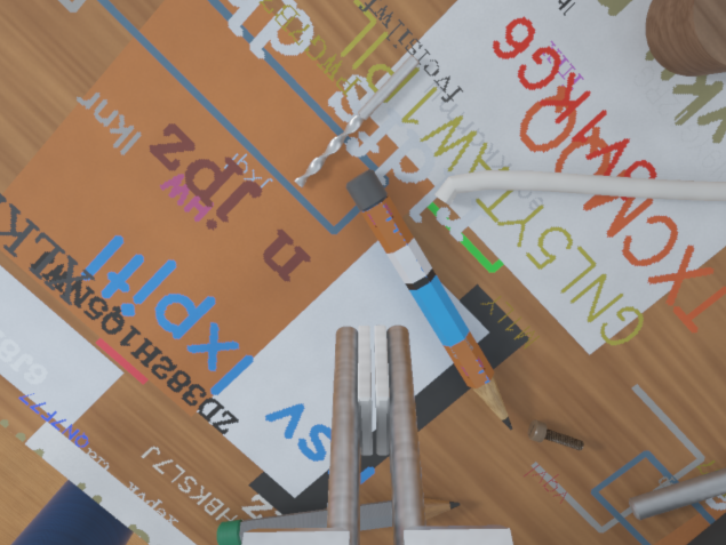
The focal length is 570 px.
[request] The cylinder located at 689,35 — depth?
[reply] Approximately 15.3 centimetres
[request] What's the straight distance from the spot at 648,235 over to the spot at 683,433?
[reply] Approximately 7.8 centimetres
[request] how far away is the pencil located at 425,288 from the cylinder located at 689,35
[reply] Approximately 10.3 centimetres
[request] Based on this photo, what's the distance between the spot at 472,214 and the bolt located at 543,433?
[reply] Approximately 8.4 centimetres
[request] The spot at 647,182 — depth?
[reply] Approximately 18.2 centimetres
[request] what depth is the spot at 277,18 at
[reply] Approximately 17.8 centimetres
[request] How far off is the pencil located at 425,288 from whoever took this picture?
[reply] Approximately 18.9 centimetres
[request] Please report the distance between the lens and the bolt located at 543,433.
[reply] Approximately 20.5 centimetres
